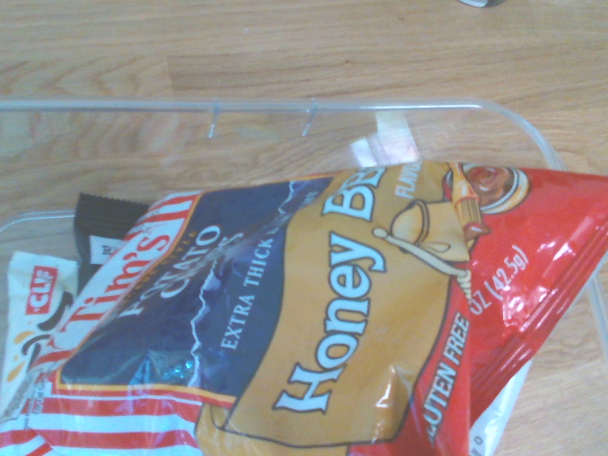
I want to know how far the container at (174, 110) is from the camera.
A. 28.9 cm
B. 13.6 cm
A
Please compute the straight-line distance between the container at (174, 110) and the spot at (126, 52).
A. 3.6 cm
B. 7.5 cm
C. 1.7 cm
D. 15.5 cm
A
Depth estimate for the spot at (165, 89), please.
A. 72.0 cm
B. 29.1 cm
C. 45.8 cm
B
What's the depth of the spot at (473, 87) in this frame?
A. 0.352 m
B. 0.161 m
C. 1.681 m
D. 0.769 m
A
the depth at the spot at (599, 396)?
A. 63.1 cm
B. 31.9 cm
B
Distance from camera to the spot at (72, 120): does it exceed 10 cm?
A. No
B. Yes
B
